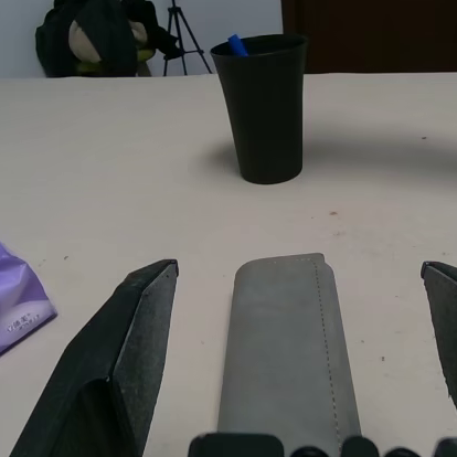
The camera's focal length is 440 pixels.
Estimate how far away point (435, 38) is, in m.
2.367
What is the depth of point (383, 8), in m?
2.353
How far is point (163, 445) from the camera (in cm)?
19.9
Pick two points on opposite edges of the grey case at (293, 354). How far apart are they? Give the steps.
True span ≈ 5.7 cm
Opposite edges: (227, 351), (347, 357)
Span in pixels = √((347 - 227)² + (357 - 351)²) = 120 px
